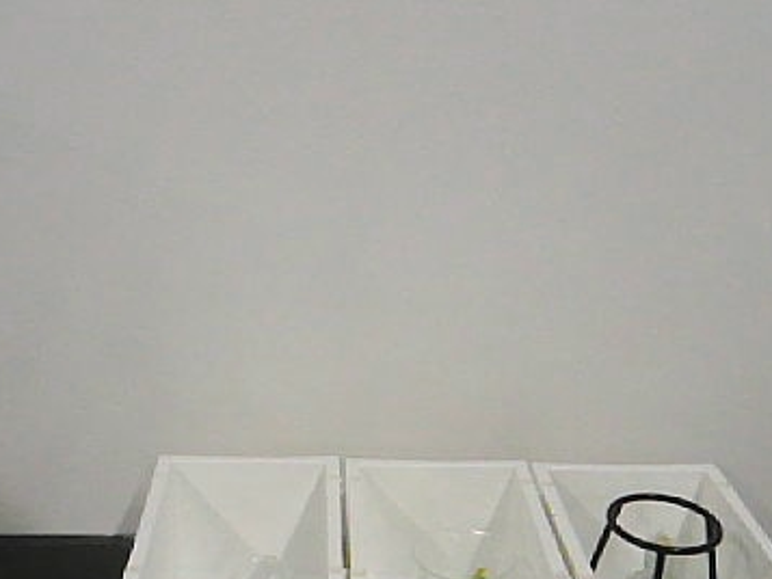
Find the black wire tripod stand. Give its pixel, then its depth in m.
(619, 504), 0.895 m
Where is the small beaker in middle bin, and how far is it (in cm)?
(444, 560), 91.1 cm
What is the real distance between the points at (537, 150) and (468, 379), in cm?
20.2
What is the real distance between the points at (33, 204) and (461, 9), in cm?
37.5
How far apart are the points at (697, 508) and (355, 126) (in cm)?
42.6
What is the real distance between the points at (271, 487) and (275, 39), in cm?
36.0
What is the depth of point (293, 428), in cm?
95.8
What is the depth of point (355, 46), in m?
0.826
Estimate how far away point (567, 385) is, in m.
0.929
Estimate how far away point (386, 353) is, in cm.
92.5
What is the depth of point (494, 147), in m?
0.855
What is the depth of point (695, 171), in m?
0.866
